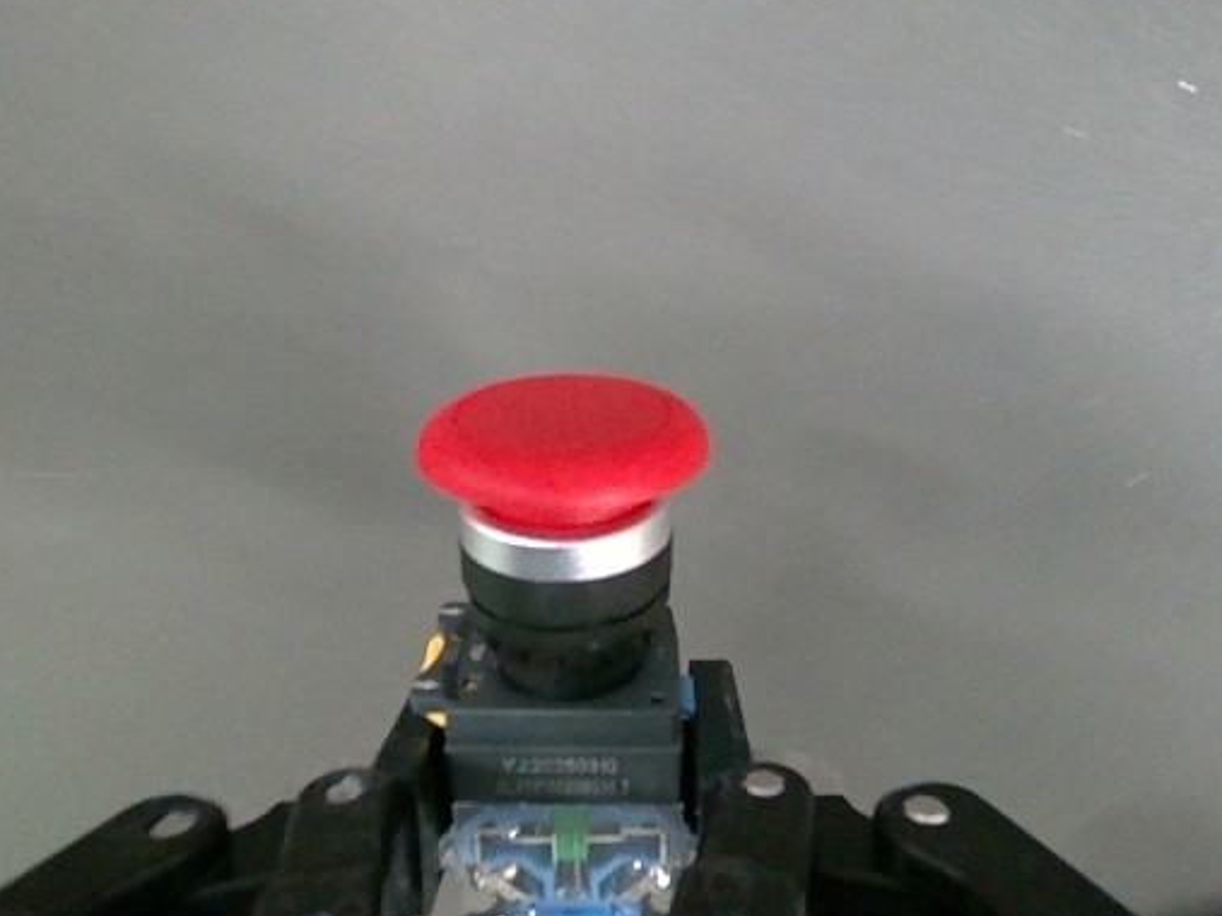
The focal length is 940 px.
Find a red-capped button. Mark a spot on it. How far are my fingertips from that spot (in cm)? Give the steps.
Where the fingertips would meet: at (580, 754), depth ≈ 16.4 cm
Red-capped button: at (560, 451), depth ≈ 11.9 cm
Forward = object depth - fingertip depth = 11.9 - 16.4 = -4.5 cm
Right of the fingertips ≈ 0.0 cm
Down from the fingertips ≈ -5.6 cm
Total distance = √(forward² + right² + down²) = √((-4.5)² + 0.0² + (-5.6)²) = 7.2 cm
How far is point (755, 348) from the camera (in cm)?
23.5
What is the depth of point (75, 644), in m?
0.286
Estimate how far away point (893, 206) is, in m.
0.221
